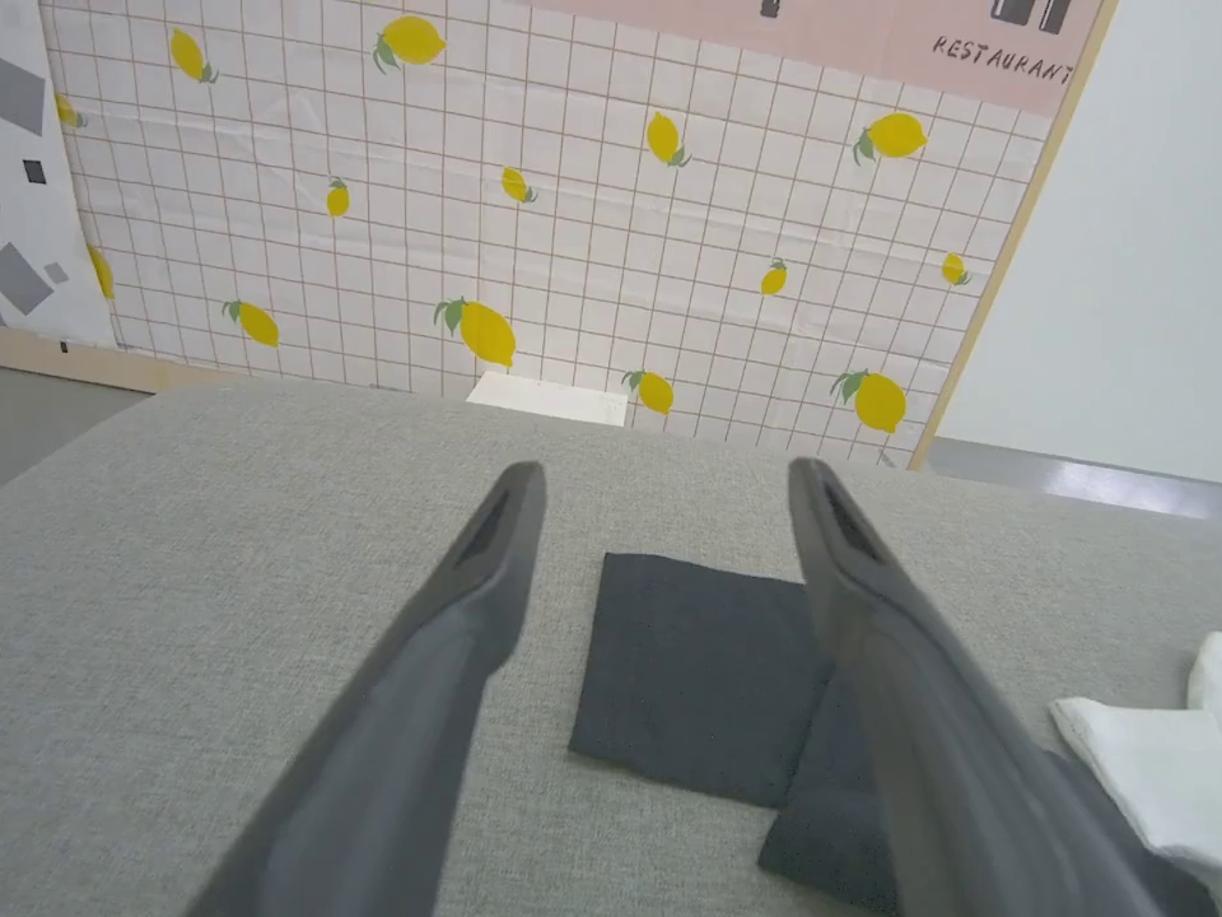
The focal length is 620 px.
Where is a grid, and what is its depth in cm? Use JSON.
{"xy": [619, 269], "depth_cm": 85.3}
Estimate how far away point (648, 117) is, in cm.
76.1
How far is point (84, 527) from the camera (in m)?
0.27
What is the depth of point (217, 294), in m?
0.89
